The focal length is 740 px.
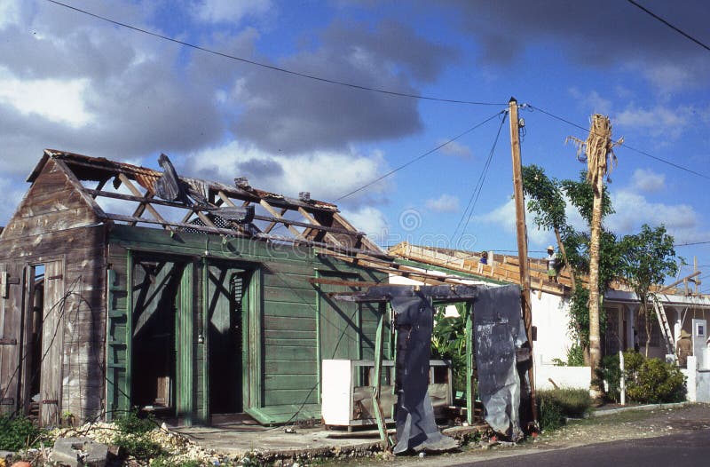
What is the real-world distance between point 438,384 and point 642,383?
29.2 ft

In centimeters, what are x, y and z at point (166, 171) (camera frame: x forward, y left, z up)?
(1284, 326, 107)

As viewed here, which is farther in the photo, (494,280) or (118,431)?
(494,280)

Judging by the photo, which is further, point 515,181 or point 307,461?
point 515,181

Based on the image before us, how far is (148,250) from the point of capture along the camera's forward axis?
11938 mm

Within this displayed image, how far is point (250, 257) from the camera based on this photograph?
13.5 m

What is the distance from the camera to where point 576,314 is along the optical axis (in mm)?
21547

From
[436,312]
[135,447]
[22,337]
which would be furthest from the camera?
[436,312]

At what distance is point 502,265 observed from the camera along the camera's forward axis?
24.7 meters

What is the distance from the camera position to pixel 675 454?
35.6 feet

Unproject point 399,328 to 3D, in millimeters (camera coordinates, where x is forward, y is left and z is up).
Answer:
(11570, -699, -1474)

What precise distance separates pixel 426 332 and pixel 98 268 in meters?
5.22

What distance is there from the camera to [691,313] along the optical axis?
29.2 meters

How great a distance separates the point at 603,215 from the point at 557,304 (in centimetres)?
297

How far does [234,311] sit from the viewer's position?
1509 centimetres

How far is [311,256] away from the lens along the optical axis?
14.6 metres

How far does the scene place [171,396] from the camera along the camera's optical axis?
1256cm

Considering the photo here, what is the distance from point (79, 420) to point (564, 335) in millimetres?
14882

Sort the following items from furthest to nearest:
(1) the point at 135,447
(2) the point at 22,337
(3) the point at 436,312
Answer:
(3) the point at 436,312 → (2) the point at 22,337 → (1) the point at 135,447

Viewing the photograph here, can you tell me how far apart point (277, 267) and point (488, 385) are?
4418 millimetres

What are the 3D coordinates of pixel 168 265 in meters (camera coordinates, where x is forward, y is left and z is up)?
(14.62, 3.68, -0.62)

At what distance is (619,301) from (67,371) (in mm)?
17804

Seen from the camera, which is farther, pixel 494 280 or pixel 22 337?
pixel 494 280
